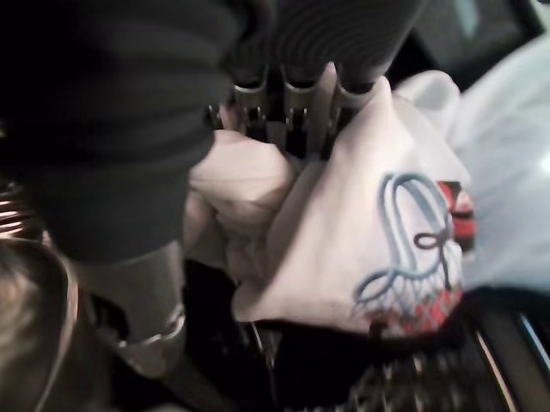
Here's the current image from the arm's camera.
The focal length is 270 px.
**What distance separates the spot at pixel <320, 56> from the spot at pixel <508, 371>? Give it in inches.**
6.7 inches

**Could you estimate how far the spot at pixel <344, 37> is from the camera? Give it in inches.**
2.5 inches

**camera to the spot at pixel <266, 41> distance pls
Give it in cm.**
6.2 centimetres

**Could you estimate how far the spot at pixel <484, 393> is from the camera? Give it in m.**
0.129 metres

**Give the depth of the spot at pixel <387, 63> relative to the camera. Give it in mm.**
79 millimetres

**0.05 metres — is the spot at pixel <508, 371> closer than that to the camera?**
no

